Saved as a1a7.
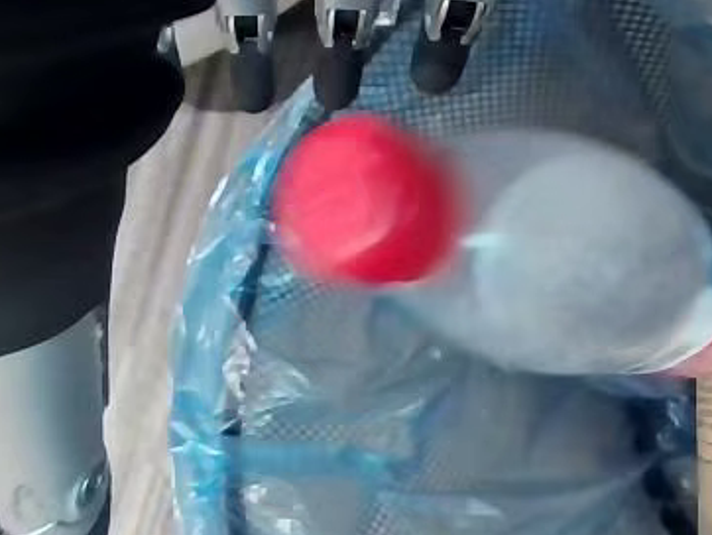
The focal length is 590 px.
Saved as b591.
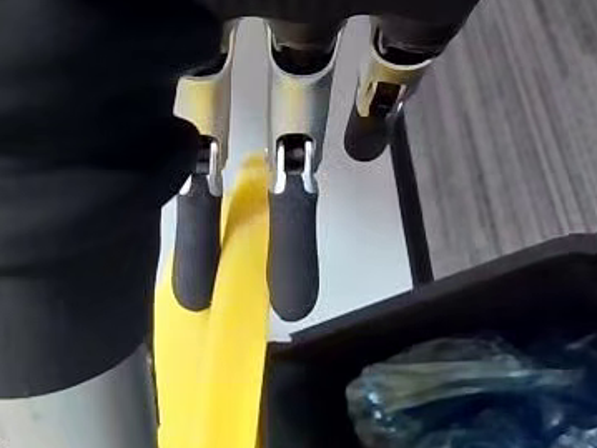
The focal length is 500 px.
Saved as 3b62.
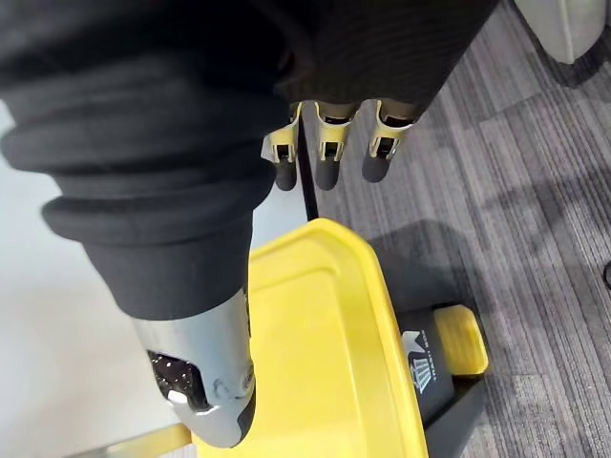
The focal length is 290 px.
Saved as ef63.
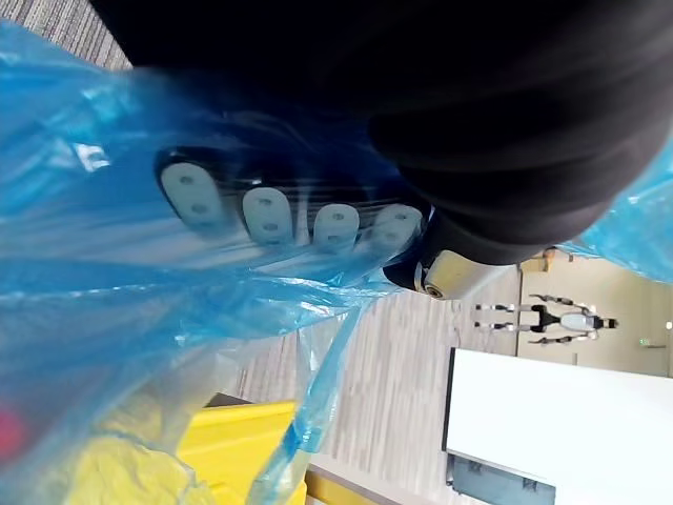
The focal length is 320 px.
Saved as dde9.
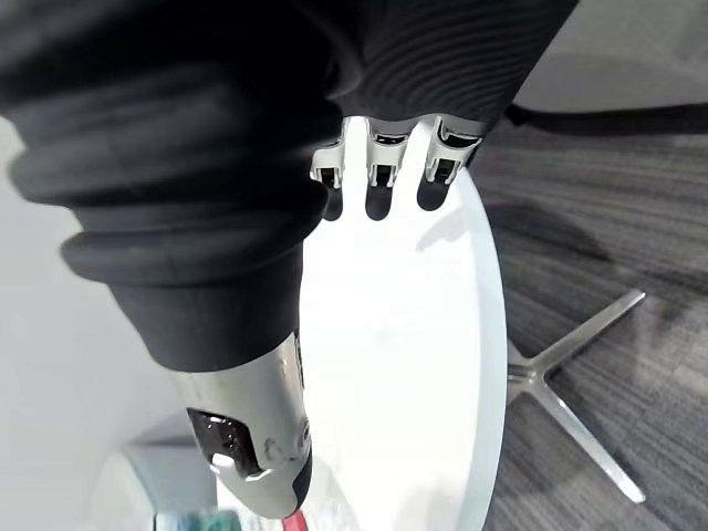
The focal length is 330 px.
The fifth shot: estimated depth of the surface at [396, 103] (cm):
7.4
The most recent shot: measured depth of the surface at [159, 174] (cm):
4.1
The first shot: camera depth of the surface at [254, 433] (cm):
18.6
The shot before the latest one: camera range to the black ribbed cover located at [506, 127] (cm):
4.9
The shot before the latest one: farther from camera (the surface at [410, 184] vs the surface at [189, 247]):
surface at [189, 247]
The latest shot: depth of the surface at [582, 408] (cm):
63.6
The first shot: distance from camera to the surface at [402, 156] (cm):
11.5
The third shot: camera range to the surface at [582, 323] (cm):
46.4
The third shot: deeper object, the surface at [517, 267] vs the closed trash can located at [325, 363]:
surface at [517, 267]
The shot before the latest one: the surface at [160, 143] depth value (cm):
7.3
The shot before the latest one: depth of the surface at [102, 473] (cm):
18.8
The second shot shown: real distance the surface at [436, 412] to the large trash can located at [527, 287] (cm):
11.6
